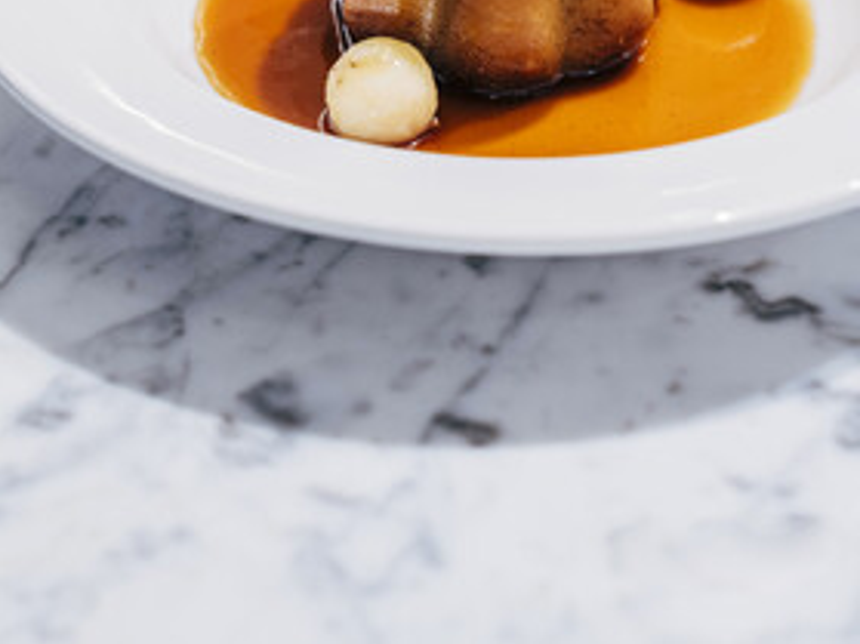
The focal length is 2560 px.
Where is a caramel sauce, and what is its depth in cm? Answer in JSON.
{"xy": [584, 115], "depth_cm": 52.8}
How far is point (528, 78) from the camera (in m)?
0.536
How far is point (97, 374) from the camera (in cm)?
47.3
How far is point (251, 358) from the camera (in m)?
0.474
